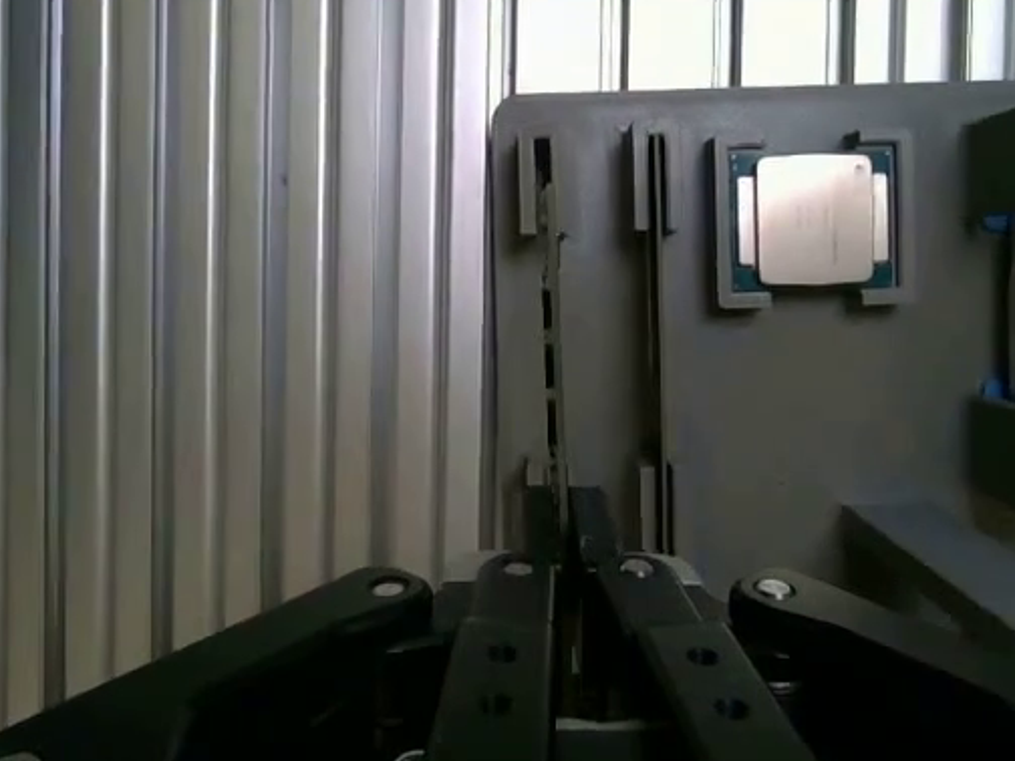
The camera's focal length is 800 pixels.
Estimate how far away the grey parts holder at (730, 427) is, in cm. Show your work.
Actual size: about 17.3 cm
Opposite edges: (497, 346), (1000, 333)
Size in the image = sqrt((1000 - 497)^2 + (346 - 333)^2) = 503 px
Depth = focal length * actual size / size in the image = 800 * 17.3 / 503 = 27.5 cm
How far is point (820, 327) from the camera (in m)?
0.271
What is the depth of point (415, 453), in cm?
28.2
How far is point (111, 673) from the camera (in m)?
0.285
